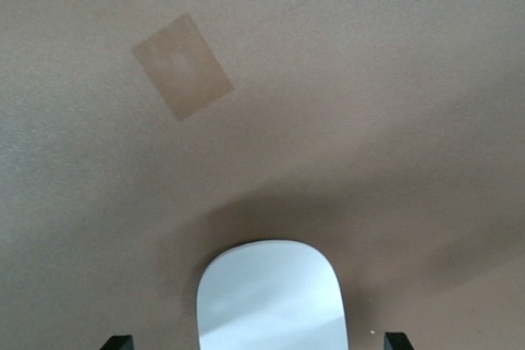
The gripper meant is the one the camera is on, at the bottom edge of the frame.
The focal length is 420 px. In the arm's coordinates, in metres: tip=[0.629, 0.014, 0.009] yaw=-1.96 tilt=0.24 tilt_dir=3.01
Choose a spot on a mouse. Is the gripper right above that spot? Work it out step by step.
Mouse: pixel (270, 311)
Where the gripper would land: (261, 330)
Offset right in the image ≈ 0.004 m
Offset up in the image ≈ 0.008 m
Image right, in the arm's axes = (cos(yaw), sin(yaw)) = (cos(-1.96), sin(-1.96)) = (-0.379, -0.925)
Image up, in the arm's axes = (-sin(yaw), cos(yaw)) = (0.925, -0.379)
Move = offset right × image right + offset up × image up = 0.004 × (-0.379, -0.925) + 0.008 × (0.925, -0.379) = (0.006, -0.007) m
Goal = tip + move = (0.629, 0.014) + (0.006, -0.007) = (0.635, 0.007) m
Length of the move = √(0.006² + (-0.007)²) = 0.009 m
Lined up (within 0.02 m)? 0.009 < 0.02, so yes
